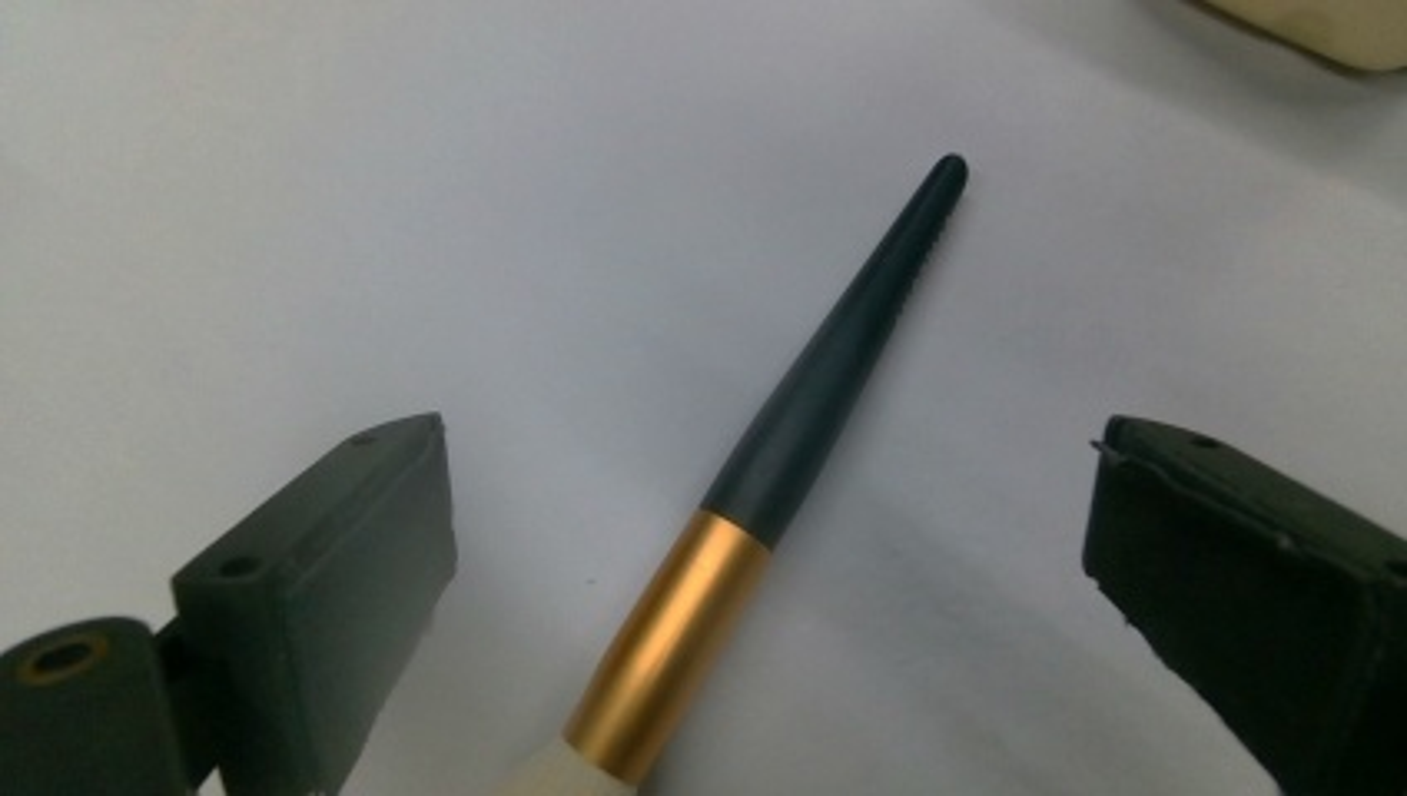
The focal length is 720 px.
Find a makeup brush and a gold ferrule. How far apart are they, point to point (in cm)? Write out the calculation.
Makeup brush: at (592, 761), depth ≈ 11.8 cm
Gold ferrule: at (671, 638), depth ≈ 12.6 cm
Difference in the image plane ≈ 2.2 cm
Depth difference = 12.6 − 11.8 = 0.8 cm
Distance = √(difference in the image plane² + depth difference²) = √(2.2² + 0.8²) = 2.3 cm
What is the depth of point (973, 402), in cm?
15.2
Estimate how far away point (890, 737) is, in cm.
13.3
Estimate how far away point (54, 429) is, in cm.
17.4
